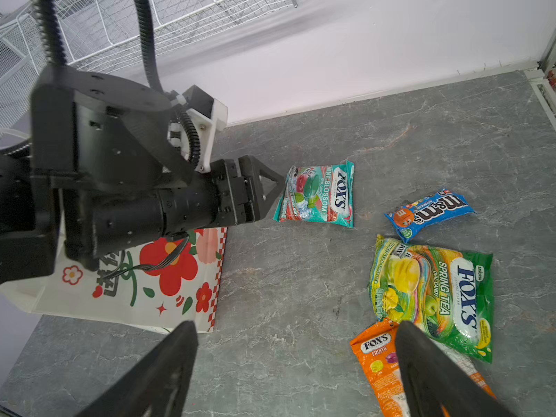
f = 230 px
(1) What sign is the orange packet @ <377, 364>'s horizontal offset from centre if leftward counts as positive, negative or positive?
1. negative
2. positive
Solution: 1
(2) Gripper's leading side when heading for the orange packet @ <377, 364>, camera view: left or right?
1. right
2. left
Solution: 1
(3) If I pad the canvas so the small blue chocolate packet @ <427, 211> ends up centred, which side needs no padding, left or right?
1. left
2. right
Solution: 1
